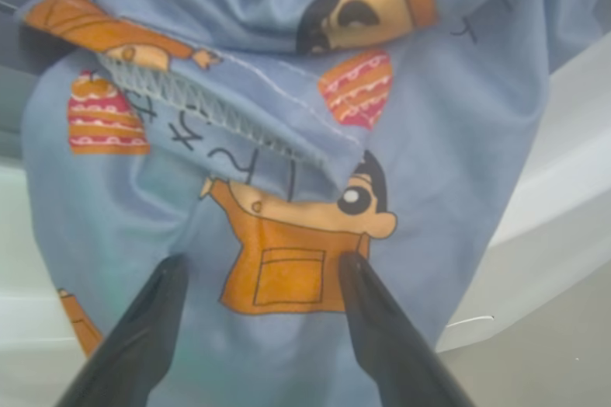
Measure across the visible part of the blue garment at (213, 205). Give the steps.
True size ≈ 12.0 cm
Edge pixels: (32, 205), (505, 205)
Apparent size = 505 - 32 = 473 px
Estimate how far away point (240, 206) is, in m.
0.083
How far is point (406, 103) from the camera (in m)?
0.088
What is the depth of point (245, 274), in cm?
8.8
